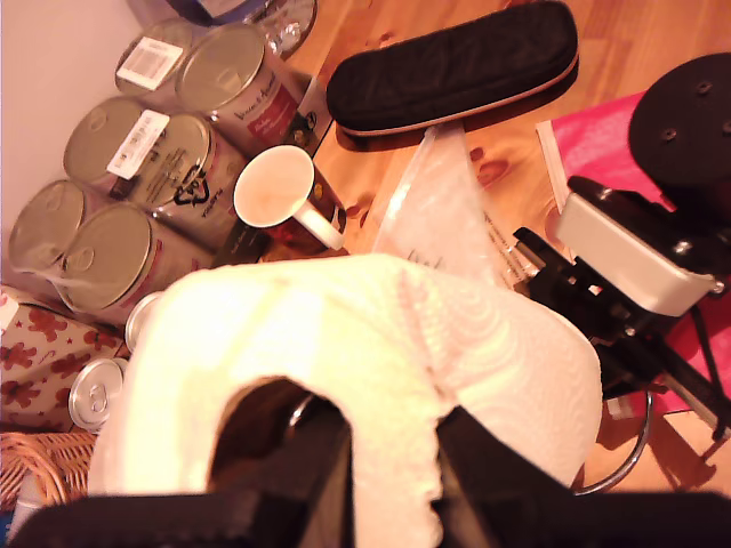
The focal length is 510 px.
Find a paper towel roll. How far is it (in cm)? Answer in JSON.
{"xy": [334, 313], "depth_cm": 10.8}
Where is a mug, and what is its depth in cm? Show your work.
Pixel: (282, 196)
Edge pixels: (255, 158), (317, 251)
Apparent size = sqrt((317 - 255)^2 + (251 - 158)^2) = 112 px
Physical size ≈ 10.3 cm
Distance = focal length * physical size / apparent size = 510 * 10.3 / 112 = 46.9 cm
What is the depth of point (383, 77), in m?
0.500
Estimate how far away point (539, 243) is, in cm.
35.2
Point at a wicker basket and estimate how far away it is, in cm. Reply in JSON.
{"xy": [57, 457], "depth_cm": 39.9}
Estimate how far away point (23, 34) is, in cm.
50.3
